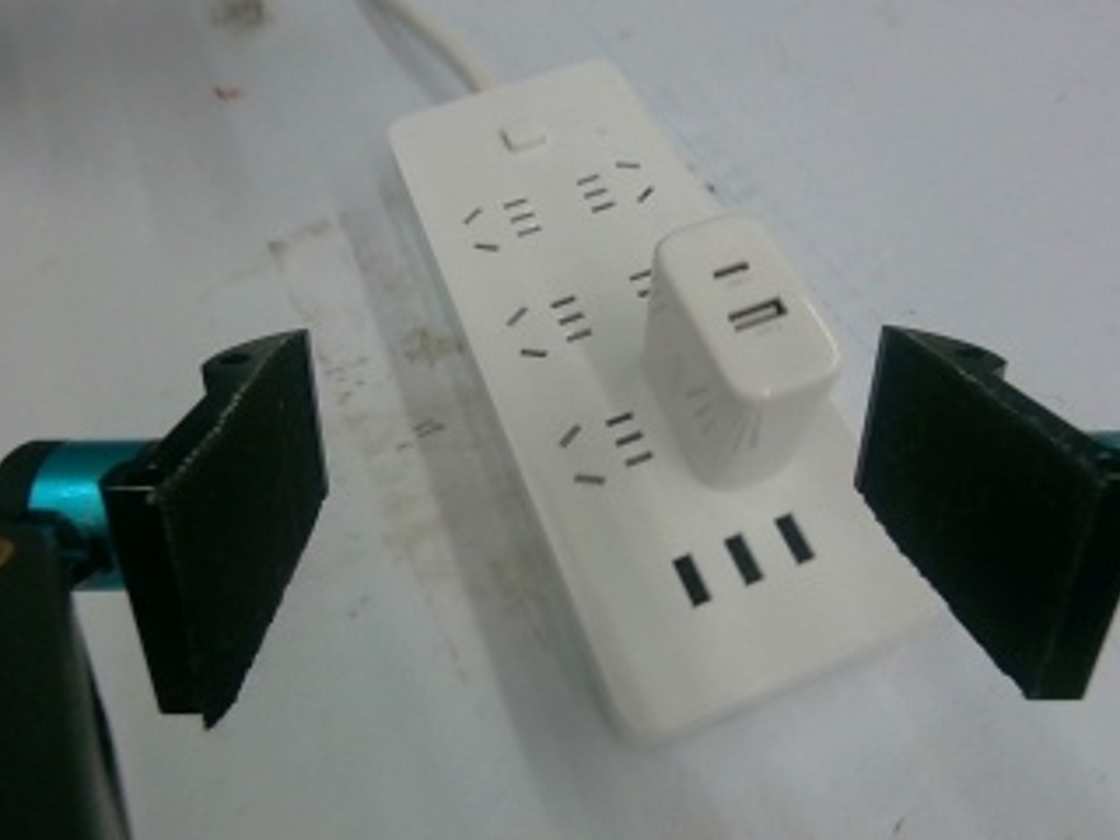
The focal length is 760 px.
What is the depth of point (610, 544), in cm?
18.9
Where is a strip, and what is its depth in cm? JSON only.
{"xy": [631, 383], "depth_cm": 21.0}
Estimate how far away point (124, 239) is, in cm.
28.8
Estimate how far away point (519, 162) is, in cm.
25.2
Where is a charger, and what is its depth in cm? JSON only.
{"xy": [736, 358], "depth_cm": 16.5}
